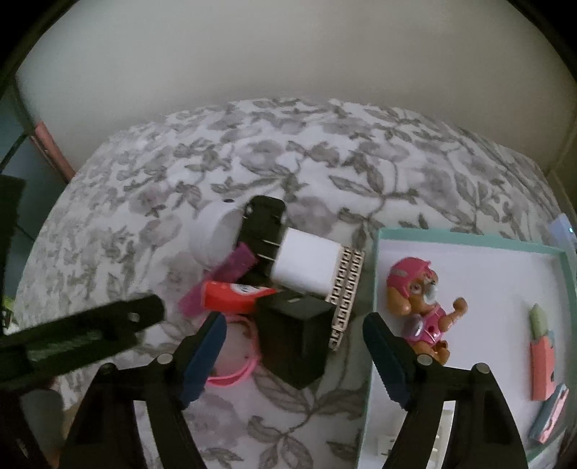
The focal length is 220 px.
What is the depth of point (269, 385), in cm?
13.8
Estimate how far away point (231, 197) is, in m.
0.226
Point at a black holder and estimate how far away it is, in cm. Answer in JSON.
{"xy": [265, 220], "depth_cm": 17.0}
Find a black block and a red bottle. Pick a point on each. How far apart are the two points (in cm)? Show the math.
Black block: pixel (298, 337), depth ≈ 10.4 cm
Red bottle: pixel (231, 295), depth ≈ 14.0 cm
Offset across the image ≈ 4.5 cm
Depth offset = 14.0 - 10.4 = 3.6 cm
Distance = √(offset across the image² + depth offset²) = √(4.5² + 3.6²) = 5.8 cm
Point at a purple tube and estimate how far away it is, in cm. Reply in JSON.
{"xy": [231, 271], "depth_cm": 15.9}
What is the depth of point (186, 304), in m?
0.161
